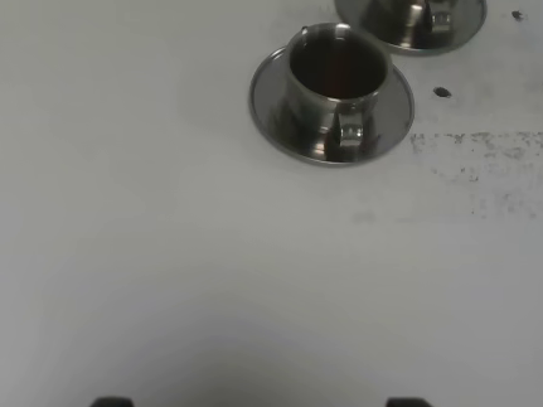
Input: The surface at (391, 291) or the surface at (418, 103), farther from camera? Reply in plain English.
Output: When the surface at (391, 291) and the surface at (418, 103) are compared by camera distance, the farther is the surface at (418, 103).
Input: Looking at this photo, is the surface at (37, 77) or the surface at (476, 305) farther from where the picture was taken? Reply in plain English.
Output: Of the two, the surface at (37, 77) and the surface at (476, 305), the farther is the surface at (37, 77).
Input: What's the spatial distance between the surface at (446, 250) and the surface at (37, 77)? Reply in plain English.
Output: The distance separating the surface at (446, 250) and the surface at (37, 77) is roughly 26.0cm.
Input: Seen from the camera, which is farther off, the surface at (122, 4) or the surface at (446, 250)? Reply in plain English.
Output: Between the surface at (122, 4) and the surface at (446, 250), the object deeper in the scene is the surface at (122, 4).
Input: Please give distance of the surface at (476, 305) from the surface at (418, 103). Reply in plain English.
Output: distance from the surface at (476, 305) to the surface at (418, 103) is roughly 13.7cm
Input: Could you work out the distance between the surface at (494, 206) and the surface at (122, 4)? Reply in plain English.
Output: The distance from the surface at (494, 206) to the surface at (122, 4) is 26.5cm.
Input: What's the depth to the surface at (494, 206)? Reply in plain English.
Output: Along the camera's viewing axis, the surface at (494, 206) is 43.5cm out.
